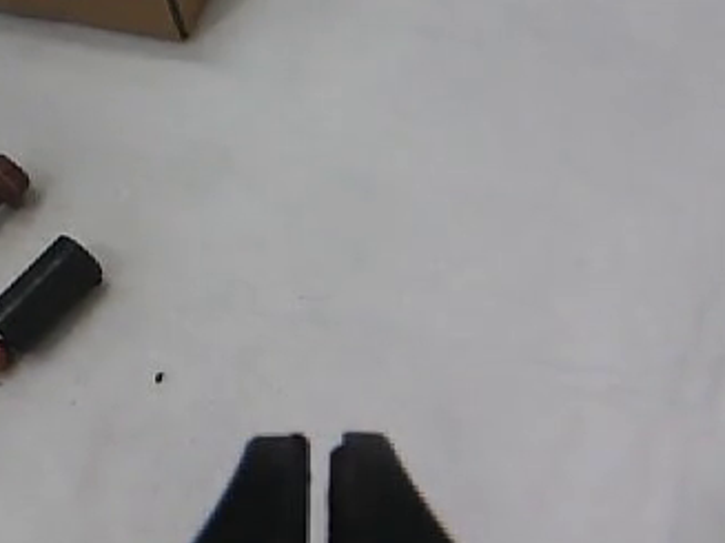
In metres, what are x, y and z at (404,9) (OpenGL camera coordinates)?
(0.015, 0.092, -0.379)

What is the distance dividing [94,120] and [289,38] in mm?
74

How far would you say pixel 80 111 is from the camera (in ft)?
1.21

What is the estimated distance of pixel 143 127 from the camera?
0.36 m

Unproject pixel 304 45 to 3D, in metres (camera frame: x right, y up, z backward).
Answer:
(-0.020, 0.079, -0.375)

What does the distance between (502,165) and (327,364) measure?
0.09m

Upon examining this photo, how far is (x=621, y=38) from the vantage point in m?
0.36

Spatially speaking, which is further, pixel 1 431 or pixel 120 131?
pixel 120 131

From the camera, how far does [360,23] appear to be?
14.87 inches

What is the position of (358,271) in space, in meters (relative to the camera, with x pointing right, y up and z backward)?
(-0.001, 0.000, -0.327)

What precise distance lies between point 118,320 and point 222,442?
5.3cm

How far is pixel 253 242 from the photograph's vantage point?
13.21 inches

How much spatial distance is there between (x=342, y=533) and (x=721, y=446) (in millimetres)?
216

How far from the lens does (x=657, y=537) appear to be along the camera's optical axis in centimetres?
28.1

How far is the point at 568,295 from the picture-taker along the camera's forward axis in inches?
12.50

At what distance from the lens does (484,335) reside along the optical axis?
31.3cm

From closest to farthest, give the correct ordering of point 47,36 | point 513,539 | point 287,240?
point 513,539, point 287,240, point 47,36

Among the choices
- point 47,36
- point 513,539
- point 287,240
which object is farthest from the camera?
point 47,36

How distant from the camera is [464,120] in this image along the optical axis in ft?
1.16

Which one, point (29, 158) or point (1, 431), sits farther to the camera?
point (29, 158)

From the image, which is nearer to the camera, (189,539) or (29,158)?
(189,539)

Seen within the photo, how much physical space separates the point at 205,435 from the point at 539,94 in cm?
15.4

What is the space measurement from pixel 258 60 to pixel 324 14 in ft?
0.10
